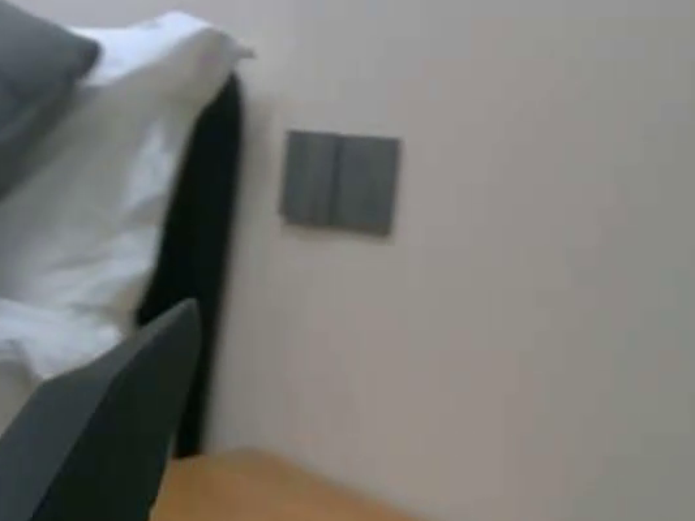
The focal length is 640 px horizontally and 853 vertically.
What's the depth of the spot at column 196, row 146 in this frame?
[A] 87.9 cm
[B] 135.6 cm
[A]

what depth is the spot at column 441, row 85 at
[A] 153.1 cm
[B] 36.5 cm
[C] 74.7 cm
[C]

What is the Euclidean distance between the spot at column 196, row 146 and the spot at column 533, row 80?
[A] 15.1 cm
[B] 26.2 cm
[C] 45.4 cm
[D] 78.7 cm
[C]

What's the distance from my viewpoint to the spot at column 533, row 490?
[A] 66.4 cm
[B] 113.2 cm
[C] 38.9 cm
[A]

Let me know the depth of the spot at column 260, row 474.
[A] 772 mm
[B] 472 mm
[A]

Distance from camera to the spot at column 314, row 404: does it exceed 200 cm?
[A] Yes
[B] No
[B]

